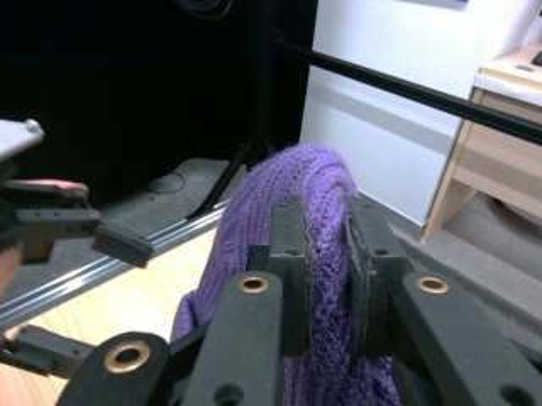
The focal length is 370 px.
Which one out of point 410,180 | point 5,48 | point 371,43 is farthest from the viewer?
point 410,180

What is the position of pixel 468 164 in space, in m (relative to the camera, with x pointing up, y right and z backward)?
(0.137, 0.709, -1.281)

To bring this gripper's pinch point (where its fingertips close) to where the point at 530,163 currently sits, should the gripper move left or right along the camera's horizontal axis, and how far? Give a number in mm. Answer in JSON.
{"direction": "right", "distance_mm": 819}

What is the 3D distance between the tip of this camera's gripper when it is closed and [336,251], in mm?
20

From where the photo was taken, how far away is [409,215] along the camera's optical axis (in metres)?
1.536

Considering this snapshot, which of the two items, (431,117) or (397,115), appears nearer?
(431,117)

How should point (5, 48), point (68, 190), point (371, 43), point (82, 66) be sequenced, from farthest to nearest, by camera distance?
1. point (371, 43)
2. point (82, 66)
3. point (5, 48)
4. point (68, 190)

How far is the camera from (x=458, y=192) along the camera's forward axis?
152.4 centimetres

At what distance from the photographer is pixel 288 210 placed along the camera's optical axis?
96 mm

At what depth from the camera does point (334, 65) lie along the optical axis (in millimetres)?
1142

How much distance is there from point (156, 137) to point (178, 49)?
38.0 cm

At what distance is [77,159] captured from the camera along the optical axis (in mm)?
1425

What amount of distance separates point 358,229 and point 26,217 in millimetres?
218

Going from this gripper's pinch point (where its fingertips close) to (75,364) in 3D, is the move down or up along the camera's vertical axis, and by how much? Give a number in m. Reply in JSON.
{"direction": "down", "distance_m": 0.074}

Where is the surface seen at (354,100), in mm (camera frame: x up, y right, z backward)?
(426, 350, -1511)

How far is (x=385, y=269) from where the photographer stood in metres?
0.076

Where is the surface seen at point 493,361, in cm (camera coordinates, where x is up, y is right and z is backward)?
(-2.2, 3.1, -4.9)

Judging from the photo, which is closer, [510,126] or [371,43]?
[510,126]

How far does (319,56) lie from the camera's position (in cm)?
117.8

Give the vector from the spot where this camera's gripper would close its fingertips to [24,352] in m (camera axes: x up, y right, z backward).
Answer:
(-0.065, -0.132, -0.070)

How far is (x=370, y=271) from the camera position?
0.077 metres

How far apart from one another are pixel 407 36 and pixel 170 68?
0.887 meters

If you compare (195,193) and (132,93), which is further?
(195,193)

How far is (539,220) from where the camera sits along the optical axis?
1.533m

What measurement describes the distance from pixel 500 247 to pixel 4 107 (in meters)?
1.875

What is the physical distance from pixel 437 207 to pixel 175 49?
118.7cm

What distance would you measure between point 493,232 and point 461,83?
2.474ft
